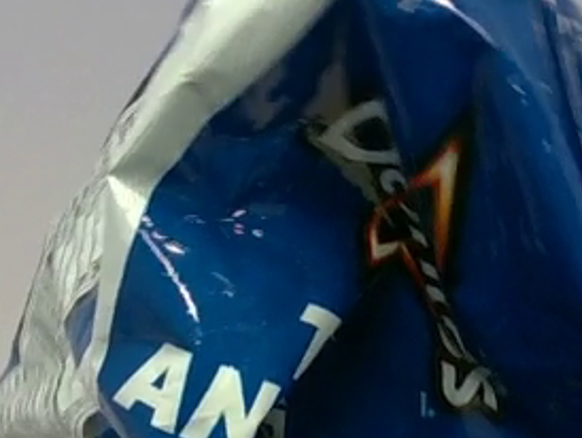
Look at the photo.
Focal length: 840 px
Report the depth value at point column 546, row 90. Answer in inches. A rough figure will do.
The camera is separated from point column 546, row 90 by 4 inches.

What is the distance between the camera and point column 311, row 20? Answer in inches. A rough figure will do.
Along the camera's viewing axis, point column 311, row 20 is 4 inches out.

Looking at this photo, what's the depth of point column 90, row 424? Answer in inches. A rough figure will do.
The depth at point column 90, row 424 is 5 inches.

